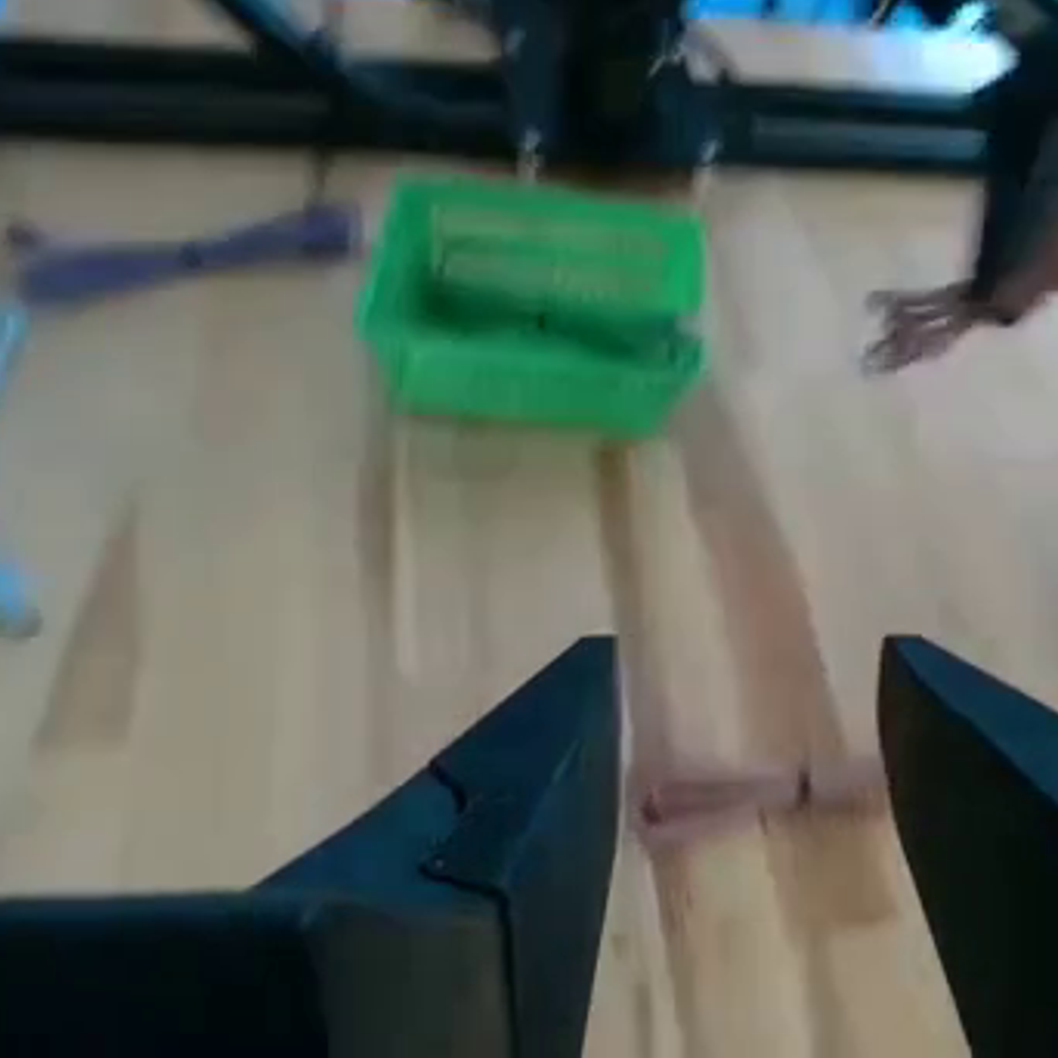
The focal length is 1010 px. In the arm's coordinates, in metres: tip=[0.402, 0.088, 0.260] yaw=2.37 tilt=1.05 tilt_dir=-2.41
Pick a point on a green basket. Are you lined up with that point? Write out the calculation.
Green basket: pixel (533, 310)
Going straight down, the gripper lands: below the picture
Offset right in the picture ≈ -0.052 m
Offset up in the picture ≈ 0.322 m
Picture right, in the arm's axes = (cos(yaw), sin(yaw)) = (cos(2.37), sin(2.37)) = (-0.717, 0.697)
Picture up, in the arm's axes = (-sin(yaw), cos(yaw)) = (-0.697, -0.717)
Move = offset right × picture right + offset up × picture up = -0.052 × (-0.717, 0.697) + 0.322 × (-0.697, -0.717) = (-0.187, -0.267) m
Target = tip + move = (0.402, 0.088) + (-0.187, -0.267) = (0.215, -0.179) m
Length of the move = √((-0.187)² + (-0.267)²) = 0.326 m
Lined up (within 0.02 m)? 0.326 ≥ 0.02, so no
